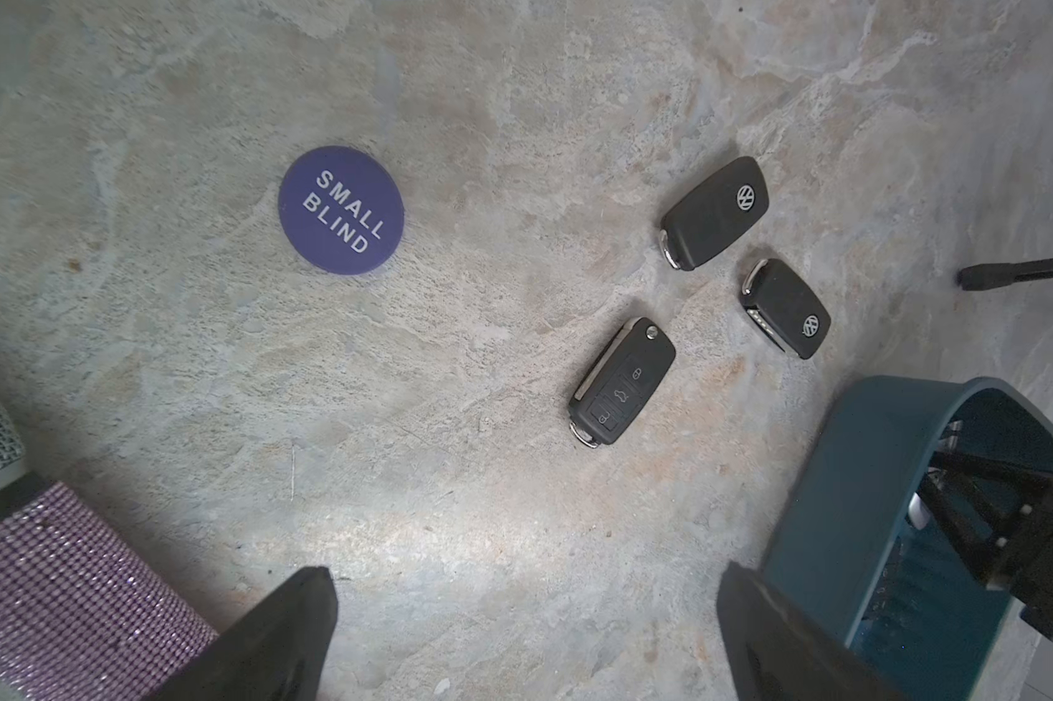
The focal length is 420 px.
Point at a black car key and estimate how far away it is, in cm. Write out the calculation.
Position in the image: (620, 383)
Endpoints: (594, 365), (645, 402)
Size in pixels = √((645 − 594)² + (402 − 365)²) = 63 px
Real size ≈ 3.3 cm
Distance = focal length × real size ÷ size in pixels = 420 × 3.3 ÷ 63 = 22.0 cm
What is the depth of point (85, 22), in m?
0.137
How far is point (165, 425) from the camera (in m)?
0.161
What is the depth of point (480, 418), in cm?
20.4
